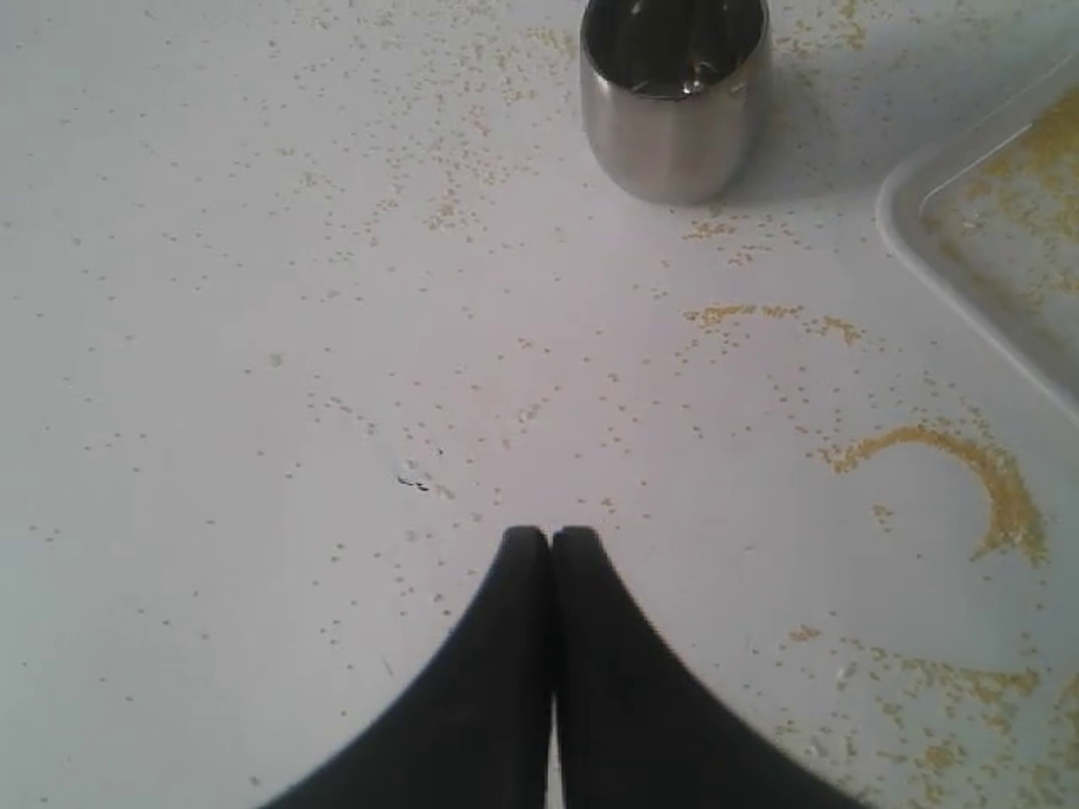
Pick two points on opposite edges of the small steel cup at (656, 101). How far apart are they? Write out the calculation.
Physical size: about 7.0 cm
Endpoints: (582, 101), (766, 101)
Size in the image = 766 - 582 = 184 px
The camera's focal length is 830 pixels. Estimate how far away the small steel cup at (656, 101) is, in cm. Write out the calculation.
Distance from the camera = focal length * physical size / size in the image = 830 * 7.0 / 184 = 31.6 cm
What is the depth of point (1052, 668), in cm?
27.0
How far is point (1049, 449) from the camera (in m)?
0.295
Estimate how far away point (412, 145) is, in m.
0.395
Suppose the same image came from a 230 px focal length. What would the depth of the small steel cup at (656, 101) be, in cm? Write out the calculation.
Distance from the camera = focal length * physical size / size in the image = 230 * 7.0 / 184 = 8.8 cm
